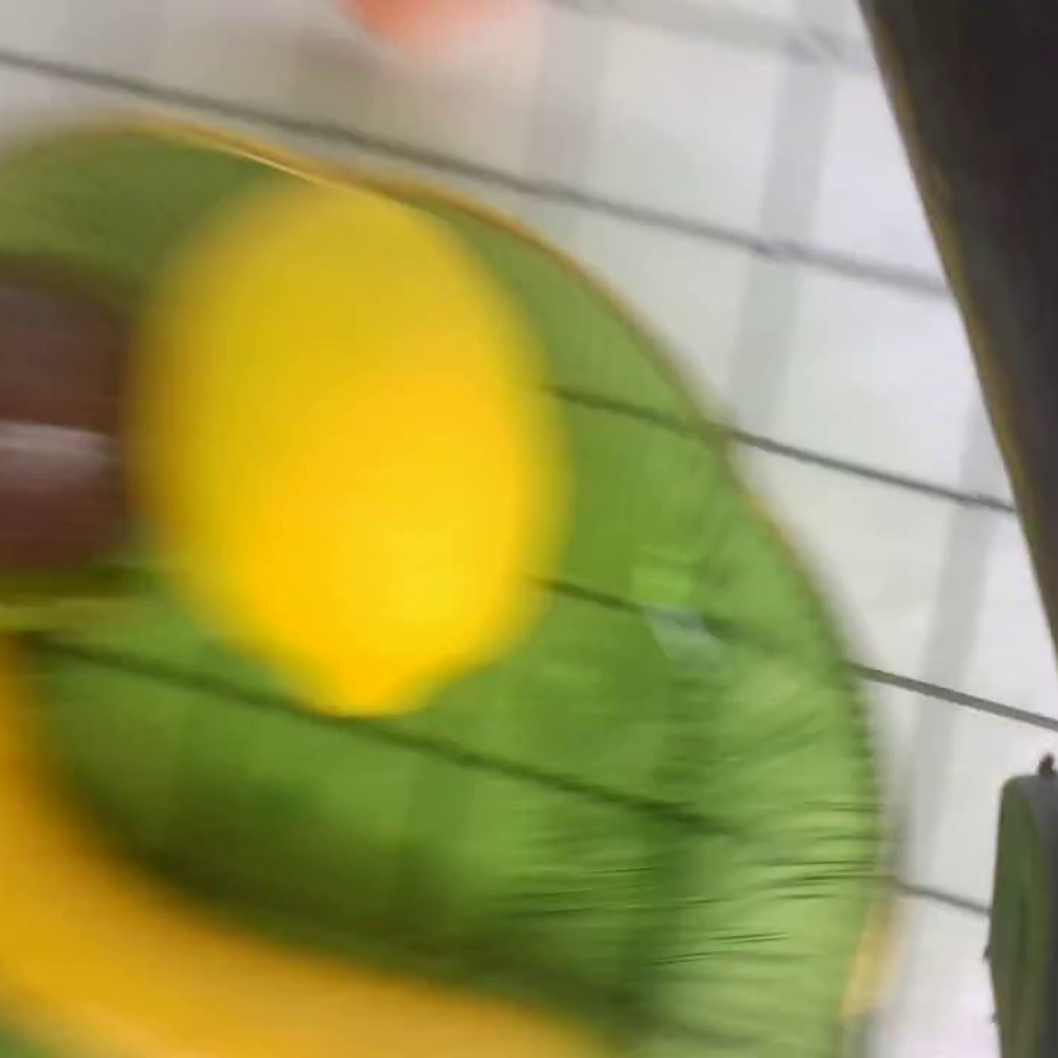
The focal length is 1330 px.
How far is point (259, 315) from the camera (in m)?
0.239
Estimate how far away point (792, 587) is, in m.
0.277
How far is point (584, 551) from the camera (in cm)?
29.1
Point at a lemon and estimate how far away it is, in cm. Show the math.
Position in the image: (346, 428)
Edge pixels: (214, 222), (475, 666)
Span in pixels = √((475 - 214)² + (666 - 222)²) = 515 px
Actual span ≈ 9.9 cm
Depth = focal length · actual span / span in pixels = 1330 · 9.9 / 515 = 25.6 cm
